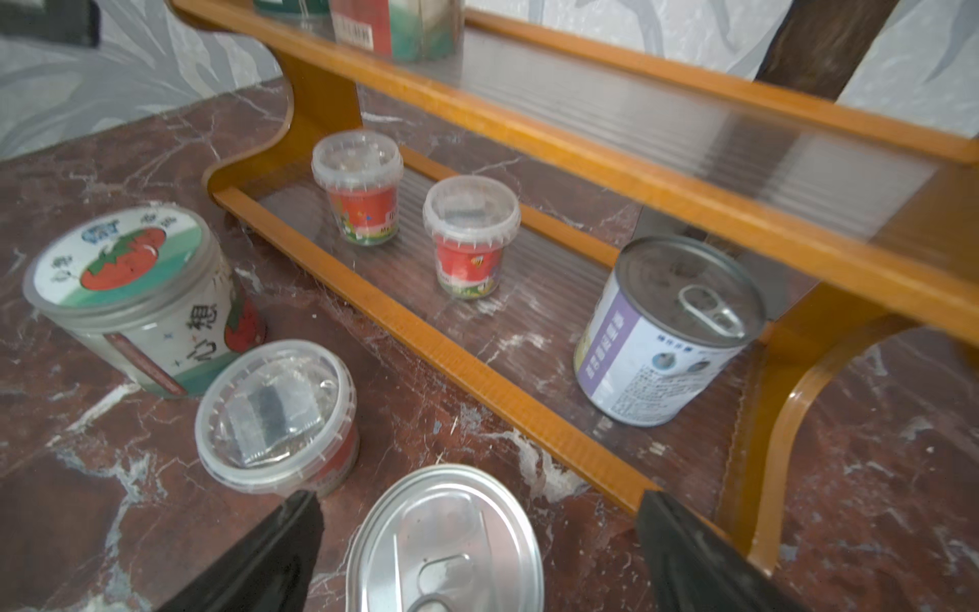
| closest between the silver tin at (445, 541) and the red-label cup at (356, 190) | the silver tin |
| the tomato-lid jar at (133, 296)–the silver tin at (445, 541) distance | 19 cm |
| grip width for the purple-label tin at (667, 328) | 8 cm |
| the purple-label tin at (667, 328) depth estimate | 16 cm |
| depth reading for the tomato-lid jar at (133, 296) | 17 cm |
